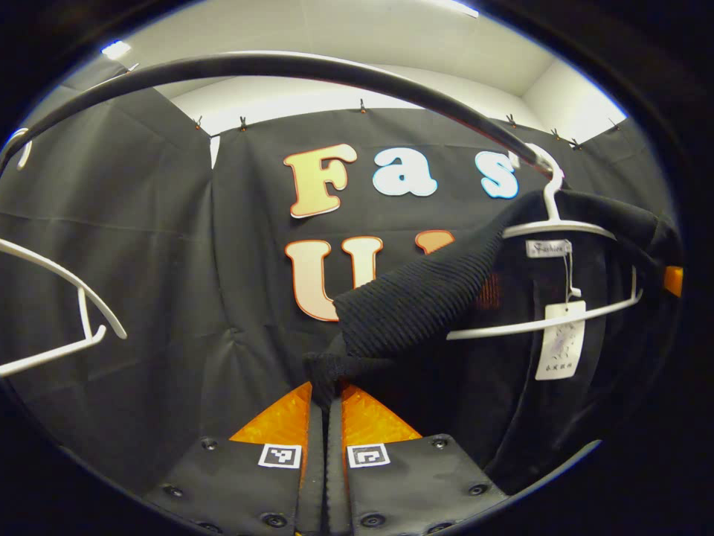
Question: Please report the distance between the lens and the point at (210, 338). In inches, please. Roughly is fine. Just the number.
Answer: 27

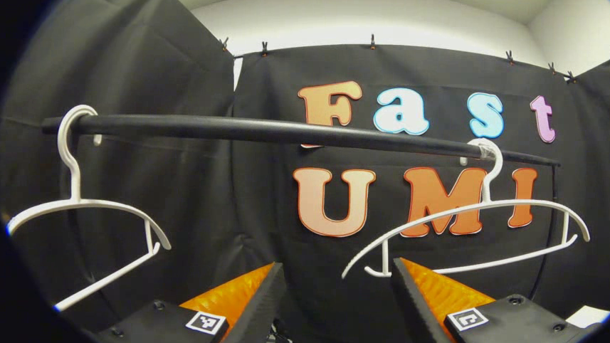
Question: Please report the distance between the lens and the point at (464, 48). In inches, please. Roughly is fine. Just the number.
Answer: 33

